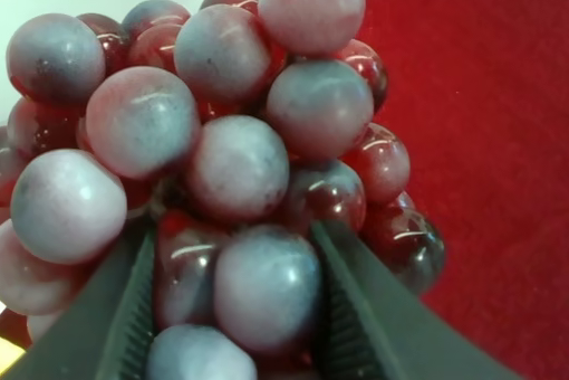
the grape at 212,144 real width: 1.6 cm
